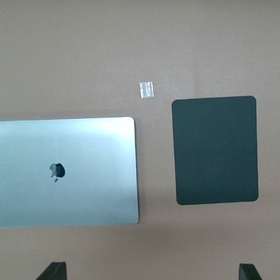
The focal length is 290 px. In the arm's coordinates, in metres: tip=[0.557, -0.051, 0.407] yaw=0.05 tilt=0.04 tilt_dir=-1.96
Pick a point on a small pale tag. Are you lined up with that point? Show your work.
Small pale tag: at (146, 90)
Spot straight below the gripper: (169, 165)
Offset right in the picture ≈ -0.042 m
Offset up in the picture ≈ 0.147 m
Picture right, in the arm's axes = (cos(yaw), sin(yaw)) = (cos(0.05), sin(0.05)) = (0.999, 0.050)
Picture up, in the arm's axes = (-sin(yaw), cos(yaw)) = (-0.050, 0.999)
Move = offset right × picture right + offset up × picture up = -0.042 × (0.999, 0.050) + 0.147 × (-0.050, 0.999) = (-0.049, 0.145) m
Target = tip + move = (0.557, -0.051) + (-0.049, 0.145) = (0.508, 0.094) m
Distance to move = √((-0.049)² + 0.145²) = 0.153 m
Lined up (within 0.02 m)? 0.153 ≥ 0.02, so no
